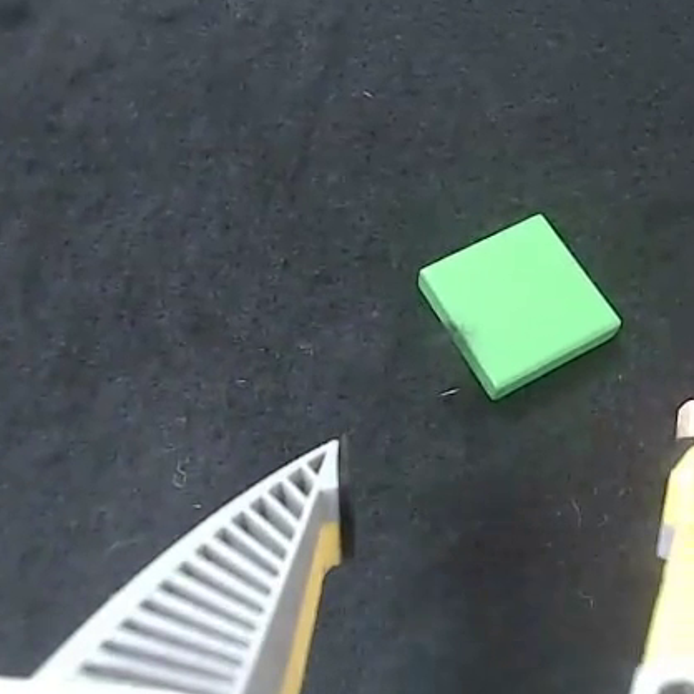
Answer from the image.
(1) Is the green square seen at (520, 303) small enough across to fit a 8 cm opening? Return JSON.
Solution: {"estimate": true}
